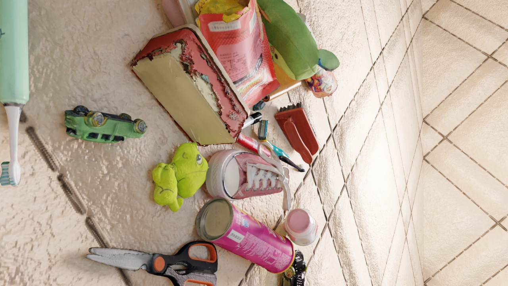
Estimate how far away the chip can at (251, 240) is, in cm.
61.9
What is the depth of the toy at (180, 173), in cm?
51.9
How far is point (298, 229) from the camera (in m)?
0.674
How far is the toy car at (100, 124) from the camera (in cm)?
41.6
